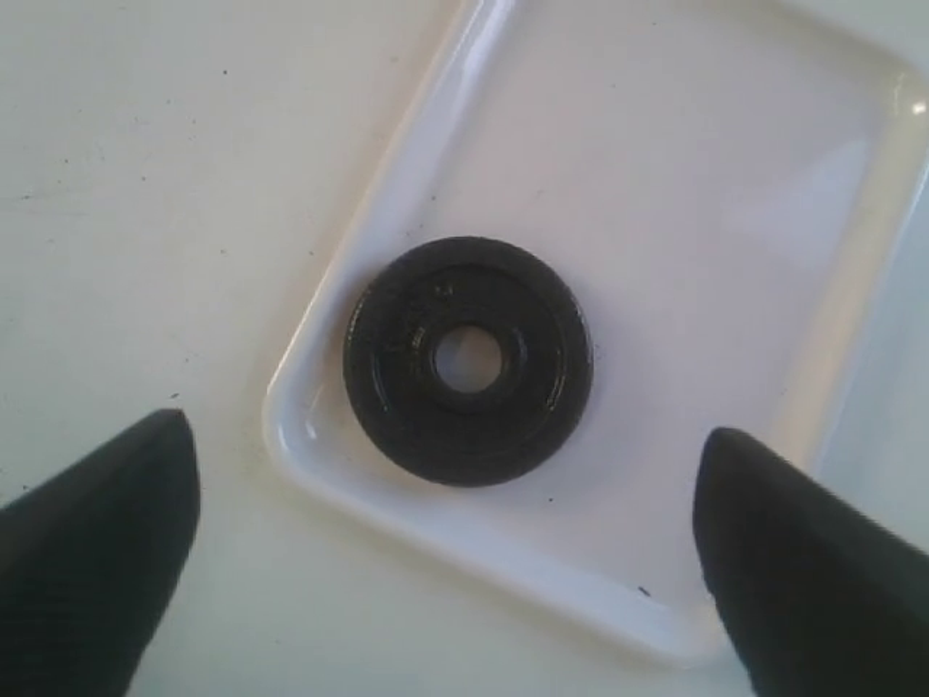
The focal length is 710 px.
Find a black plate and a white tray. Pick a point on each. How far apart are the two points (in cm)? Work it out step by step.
Black plate: at (468, 362), depth ≈ 27.0 cm
White tray: at (697, 247), depth ≈ 28.5 cm
Gap in the image plane ≈ 10.2 cm
Depth gap = 28.5 − 27.0 = 1.5 cm
Straight-line distance = √(gap in the image plane² + depth gap²) = √(10.2² + 1.5²) = 10.3 cm
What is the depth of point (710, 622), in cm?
25.8
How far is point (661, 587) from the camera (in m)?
0.259
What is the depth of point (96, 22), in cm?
29.5
